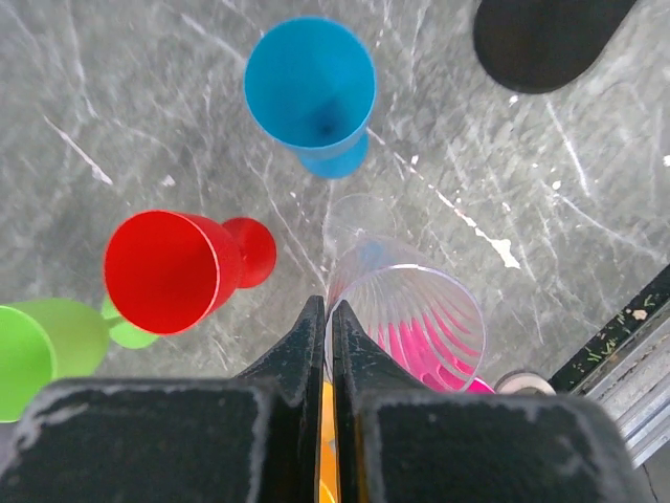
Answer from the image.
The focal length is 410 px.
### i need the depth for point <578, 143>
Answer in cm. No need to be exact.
40

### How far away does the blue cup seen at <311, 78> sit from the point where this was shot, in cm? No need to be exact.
32

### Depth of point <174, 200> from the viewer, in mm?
437

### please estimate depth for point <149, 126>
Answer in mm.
434

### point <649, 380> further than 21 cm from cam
Yes.

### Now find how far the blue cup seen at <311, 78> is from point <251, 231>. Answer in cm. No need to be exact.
17

